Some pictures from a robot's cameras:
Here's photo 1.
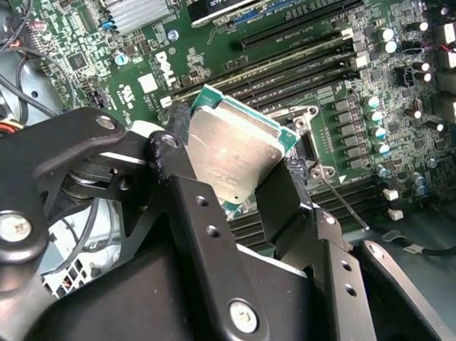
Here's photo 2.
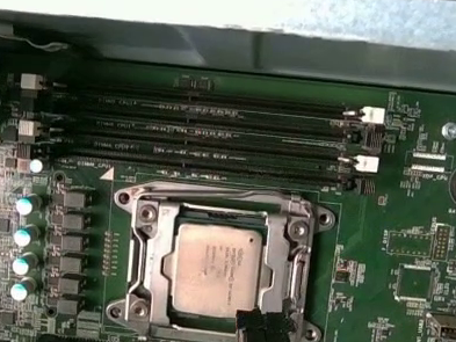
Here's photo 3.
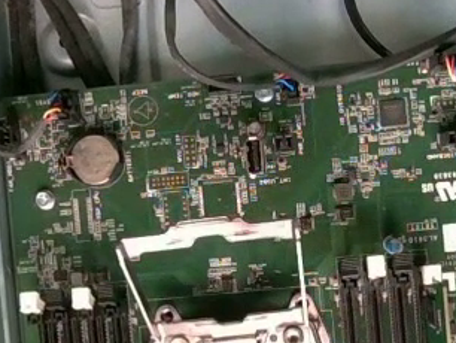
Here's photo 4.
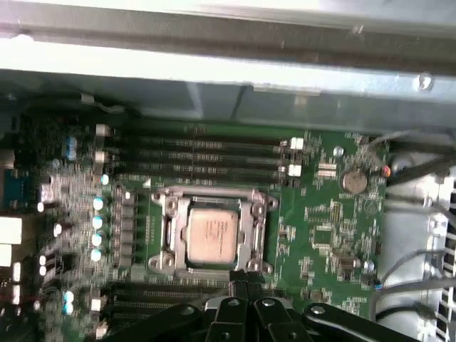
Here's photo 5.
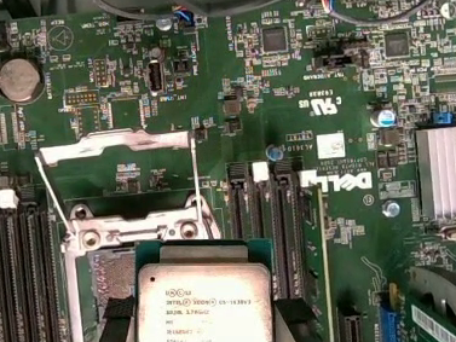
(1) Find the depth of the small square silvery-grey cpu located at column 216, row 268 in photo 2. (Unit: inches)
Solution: around 8.3 in
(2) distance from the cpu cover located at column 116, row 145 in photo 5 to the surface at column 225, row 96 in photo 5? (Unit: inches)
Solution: around 2.3 in
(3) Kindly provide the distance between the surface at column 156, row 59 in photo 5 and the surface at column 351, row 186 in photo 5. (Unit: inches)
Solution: around 4.4 in
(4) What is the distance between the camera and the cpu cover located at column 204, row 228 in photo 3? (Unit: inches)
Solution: around 9.6 in
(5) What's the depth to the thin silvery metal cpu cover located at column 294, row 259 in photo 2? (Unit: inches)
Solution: around 8.3 in
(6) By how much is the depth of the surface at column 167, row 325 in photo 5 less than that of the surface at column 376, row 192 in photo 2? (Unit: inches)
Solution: 2.5 in
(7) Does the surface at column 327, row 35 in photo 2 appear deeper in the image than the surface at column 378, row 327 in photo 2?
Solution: no
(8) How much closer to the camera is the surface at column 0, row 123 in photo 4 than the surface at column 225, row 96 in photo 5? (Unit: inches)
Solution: 2.2 in
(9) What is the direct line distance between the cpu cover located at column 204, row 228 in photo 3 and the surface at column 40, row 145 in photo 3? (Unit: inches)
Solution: around 3.0 in
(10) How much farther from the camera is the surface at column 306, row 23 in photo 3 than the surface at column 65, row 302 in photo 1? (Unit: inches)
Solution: 7.8 in
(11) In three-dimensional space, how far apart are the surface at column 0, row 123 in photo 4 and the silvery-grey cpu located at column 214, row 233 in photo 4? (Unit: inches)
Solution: around 6.4 in
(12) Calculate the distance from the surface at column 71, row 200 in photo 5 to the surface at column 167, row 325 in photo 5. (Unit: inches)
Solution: around 4.0 in
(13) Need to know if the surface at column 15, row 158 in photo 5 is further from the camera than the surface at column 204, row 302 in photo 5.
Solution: yes
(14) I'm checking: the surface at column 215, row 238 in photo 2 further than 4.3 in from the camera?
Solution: yes
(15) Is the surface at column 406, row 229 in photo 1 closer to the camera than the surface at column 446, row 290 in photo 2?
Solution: no
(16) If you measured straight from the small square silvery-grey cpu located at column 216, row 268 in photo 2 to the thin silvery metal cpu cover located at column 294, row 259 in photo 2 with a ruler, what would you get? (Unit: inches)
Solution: around 1.4 in
